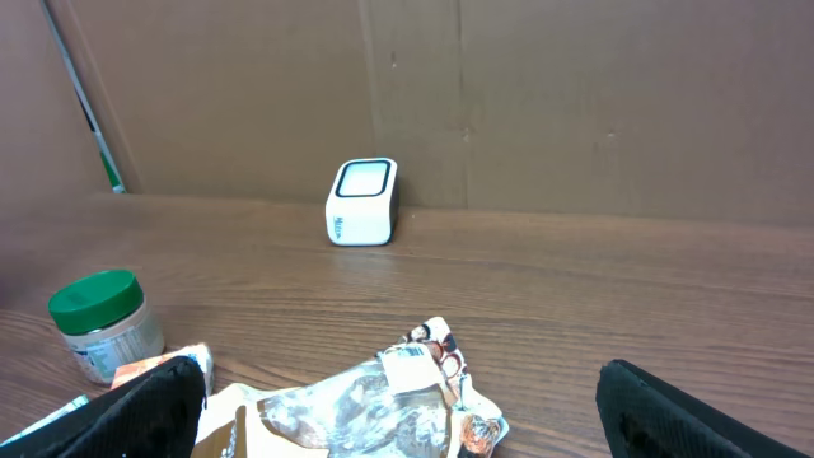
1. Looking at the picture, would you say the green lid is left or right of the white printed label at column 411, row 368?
left
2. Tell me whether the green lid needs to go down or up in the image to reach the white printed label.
down
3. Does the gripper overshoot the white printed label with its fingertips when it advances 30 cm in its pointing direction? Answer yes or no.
Yes.
